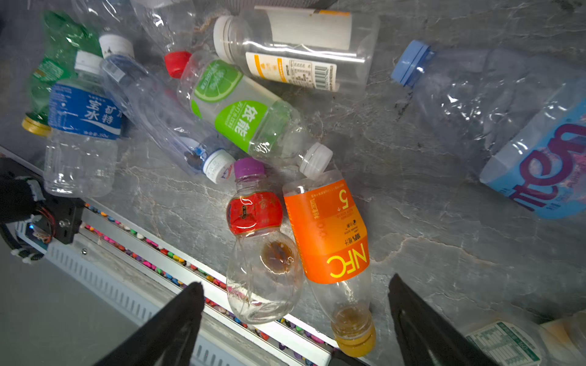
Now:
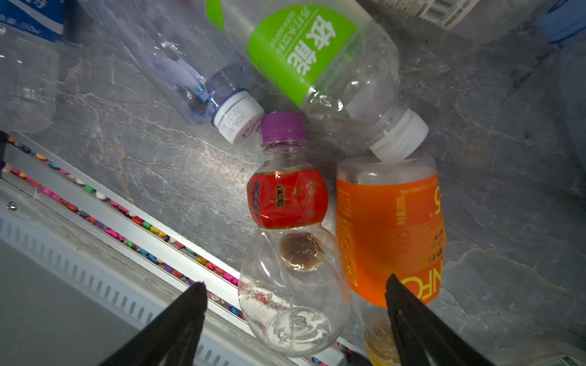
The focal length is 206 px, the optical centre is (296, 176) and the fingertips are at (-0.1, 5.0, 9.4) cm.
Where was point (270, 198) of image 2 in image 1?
[238, 214]
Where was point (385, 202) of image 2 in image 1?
[304, 205]
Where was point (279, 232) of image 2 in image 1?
[245, 236]
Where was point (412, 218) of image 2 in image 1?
[323, 213]
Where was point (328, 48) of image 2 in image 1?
[255, 120]
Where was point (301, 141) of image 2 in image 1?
[260, 175]
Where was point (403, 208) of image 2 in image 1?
[315, 207]
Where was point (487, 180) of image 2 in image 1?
[401, 182]
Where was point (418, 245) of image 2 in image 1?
[333, 232]
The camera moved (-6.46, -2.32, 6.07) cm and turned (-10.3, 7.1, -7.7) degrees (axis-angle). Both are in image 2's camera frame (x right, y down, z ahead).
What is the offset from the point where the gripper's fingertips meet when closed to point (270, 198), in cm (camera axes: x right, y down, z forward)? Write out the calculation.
Same point in image 1: (238, 214)
Lens distortion: small
Without the rotation = (238, 214) rotated by (10.3, -7.1, 7.7) degrees = (208, 167)
Disparity in x = 208 - 270 = -62 px
Pixels from centre = 208 - 296 = -88 px
Depth = (focal length * move right - pixels from centre * move ahead) / disparity = (206 * (-6.46) - (-88) * 6.07) / (-62) = (-1330.76 - (-534.16)) / (-62) = -796.6 / (-62) = 12.8 cm
Right of the camera = (x - centre x) * depth / focal length = (270 - 296) * 12.8 / 206 = -1.6 cm
Down from the camera = (y - centre y) * depth / focal length = (198 - 176) * 12.8 / 206 = 1.4 cm
Offset = (right, down, depth) - fingertips = (-1.6, 1.4, 12.8) - (-0.1, 5.0, 9.4) = (-1.5, -3.6, 3.4) cm
If I closed now, would that point be between the fingertips? no
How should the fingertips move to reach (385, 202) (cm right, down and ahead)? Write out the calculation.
Same point in image 1: (304, 205)
Lens distortion: small
Without the rotation = (304, 205) rotated by (10.3, -7.1, 7.7) degrees = (277, 167)
Disparity in x = 277 - 385 = -108 px
Pixels from centre = 277 - 296 = -19 px
Depth = (focal length * move right - pixels from centre * move ahead) / disparity = (206 * (-6.46) - (-19) * 6.07) / (-108) = (-1330.76 - (-115.33)) / (-108) = -1215.43 / (-108) = 11.3 cm
Right of the camera = (x - centre x) * depth / focal length = (385 - 296) * 11.3 / 206 = 4.9 cm
Down from the camera = (y - centre y) * depth / focal length = (202 - 176) * 11.3 / 206 = 1.4 cm
Offset = (right, down, depth) - fingertips = (4.9, 1.4, 11.3) - (-0.1, 5.0, 9.4) = (5.0, -3.6, 1.9) cm
If I closed now, would that point be between the fingertips? no
